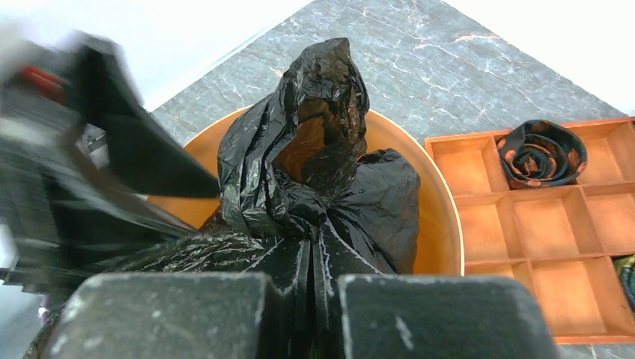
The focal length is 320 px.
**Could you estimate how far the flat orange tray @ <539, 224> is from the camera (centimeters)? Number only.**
42.2

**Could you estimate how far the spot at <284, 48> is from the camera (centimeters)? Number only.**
62.2

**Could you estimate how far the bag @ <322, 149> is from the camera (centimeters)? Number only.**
13.2

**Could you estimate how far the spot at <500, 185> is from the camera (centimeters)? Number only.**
42.0

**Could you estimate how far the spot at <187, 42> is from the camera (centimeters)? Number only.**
64.8

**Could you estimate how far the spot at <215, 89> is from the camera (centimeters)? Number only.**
60.9

